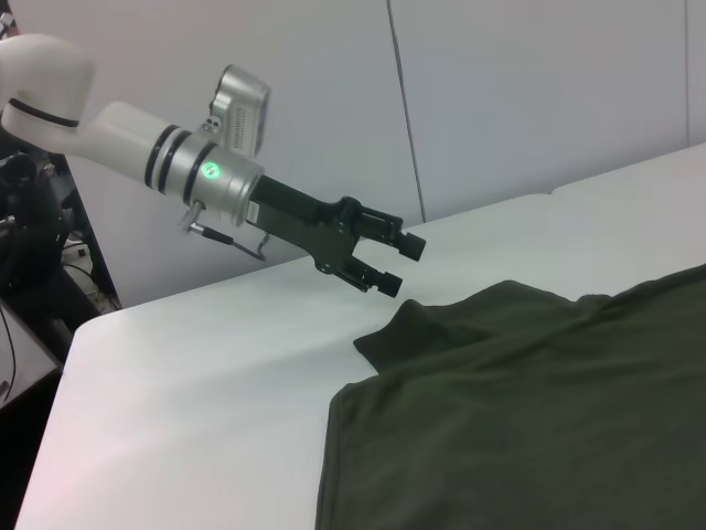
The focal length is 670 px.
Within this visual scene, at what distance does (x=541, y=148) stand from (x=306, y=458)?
585mm

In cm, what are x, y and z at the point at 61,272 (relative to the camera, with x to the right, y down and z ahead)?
(-81.0, 1.4, 183.3)

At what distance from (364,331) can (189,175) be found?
216mm

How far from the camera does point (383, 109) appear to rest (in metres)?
0.82

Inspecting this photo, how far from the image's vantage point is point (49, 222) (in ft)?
4.83

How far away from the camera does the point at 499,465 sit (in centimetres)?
41.4

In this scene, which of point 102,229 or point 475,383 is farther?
point 102,229

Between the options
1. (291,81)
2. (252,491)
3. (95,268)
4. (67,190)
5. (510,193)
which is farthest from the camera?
(95,268)

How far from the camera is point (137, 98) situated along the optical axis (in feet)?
2.47

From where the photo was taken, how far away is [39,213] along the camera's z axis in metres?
1.46

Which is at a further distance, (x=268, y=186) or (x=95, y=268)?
(x=95, y=268)

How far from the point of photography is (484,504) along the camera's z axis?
387mm

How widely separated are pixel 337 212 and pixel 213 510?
0.800ft

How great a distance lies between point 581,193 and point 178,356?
52.9cm

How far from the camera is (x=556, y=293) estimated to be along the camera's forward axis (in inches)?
24.19

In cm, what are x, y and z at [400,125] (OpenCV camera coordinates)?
(5.2, -17.5, 82.9)

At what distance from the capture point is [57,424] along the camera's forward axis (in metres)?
0.58

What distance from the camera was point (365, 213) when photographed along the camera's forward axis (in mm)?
557

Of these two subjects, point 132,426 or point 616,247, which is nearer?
point 132,426

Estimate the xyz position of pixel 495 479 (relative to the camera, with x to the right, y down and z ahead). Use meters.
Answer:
(0.082, 0.128, 0.403)

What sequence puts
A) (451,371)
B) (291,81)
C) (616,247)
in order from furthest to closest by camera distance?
(291,81) > (616,247) > (451,371)

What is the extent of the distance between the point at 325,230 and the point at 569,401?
0.23m

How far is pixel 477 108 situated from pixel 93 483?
609 mm
